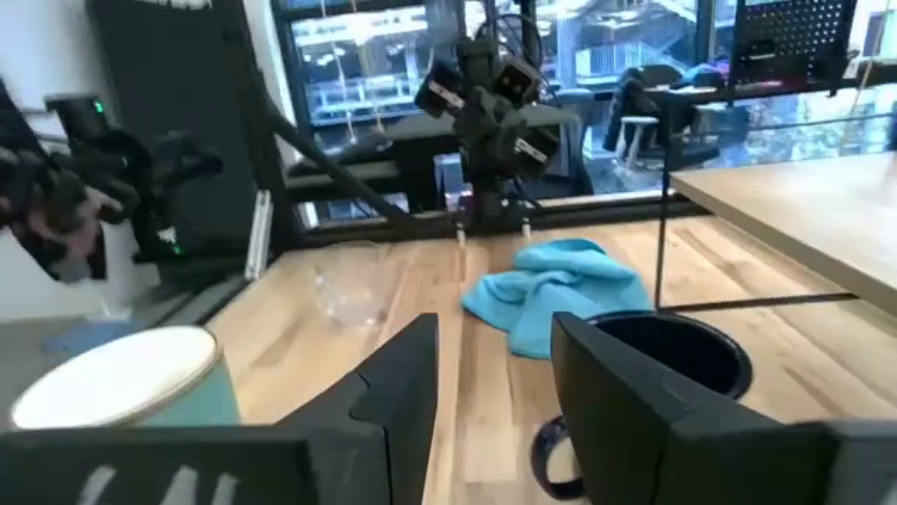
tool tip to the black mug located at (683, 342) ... 230 millimeters
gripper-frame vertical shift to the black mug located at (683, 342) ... 101 millimeters down
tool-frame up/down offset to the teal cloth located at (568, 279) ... 153 millimeters down
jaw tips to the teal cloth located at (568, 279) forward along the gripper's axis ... 377 millimeters
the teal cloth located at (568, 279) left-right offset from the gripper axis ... 115 millimeters to the right
